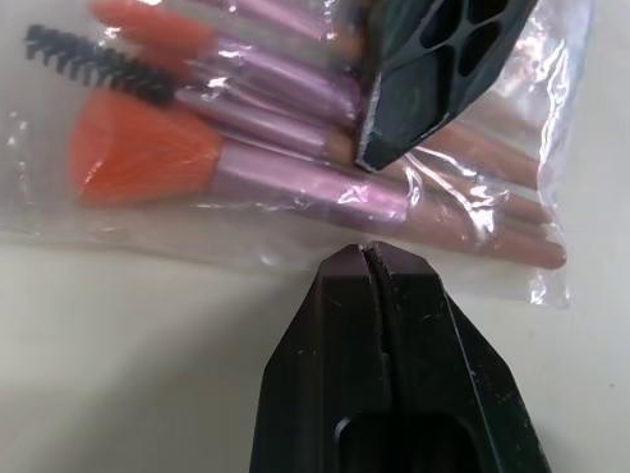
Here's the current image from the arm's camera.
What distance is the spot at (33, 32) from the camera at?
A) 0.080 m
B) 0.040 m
A
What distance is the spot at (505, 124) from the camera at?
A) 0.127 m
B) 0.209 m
A
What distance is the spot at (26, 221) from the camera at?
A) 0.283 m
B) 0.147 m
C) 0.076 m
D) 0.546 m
C
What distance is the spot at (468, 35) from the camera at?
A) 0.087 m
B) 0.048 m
A
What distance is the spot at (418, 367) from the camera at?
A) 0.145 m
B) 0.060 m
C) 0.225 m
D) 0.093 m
B
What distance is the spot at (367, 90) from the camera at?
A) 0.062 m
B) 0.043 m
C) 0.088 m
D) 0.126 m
C
